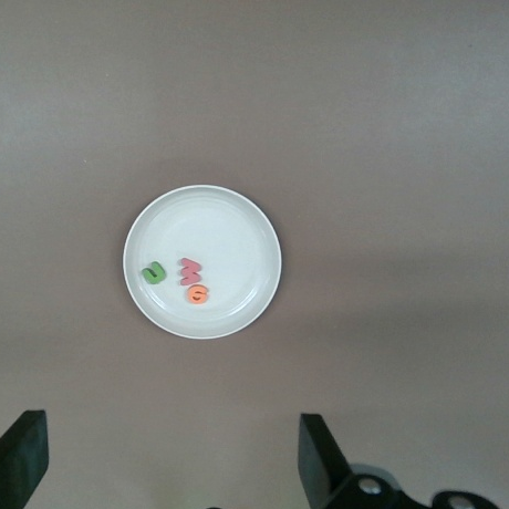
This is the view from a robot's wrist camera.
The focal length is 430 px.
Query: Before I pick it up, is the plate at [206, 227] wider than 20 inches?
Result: No
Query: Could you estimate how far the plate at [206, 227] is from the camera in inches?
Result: 21.6 inches
